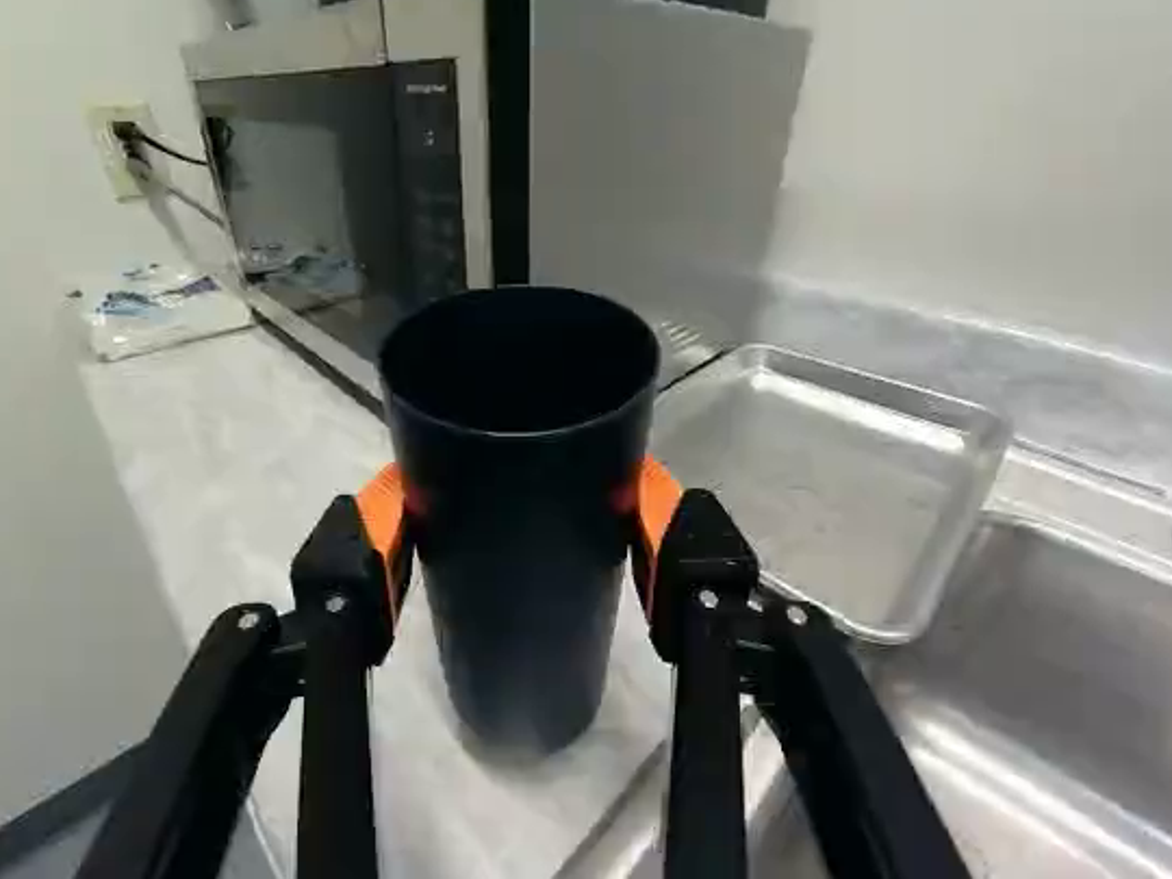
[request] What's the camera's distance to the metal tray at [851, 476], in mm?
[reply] 406
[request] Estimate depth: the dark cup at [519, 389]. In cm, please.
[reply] 19.1
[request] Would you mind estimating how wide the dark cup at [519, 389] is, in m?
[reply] 0.061
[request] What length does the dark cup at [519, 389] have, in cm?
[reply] 17.1
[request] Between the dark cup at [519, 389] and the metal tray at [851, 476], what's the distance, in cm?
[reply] 34.8
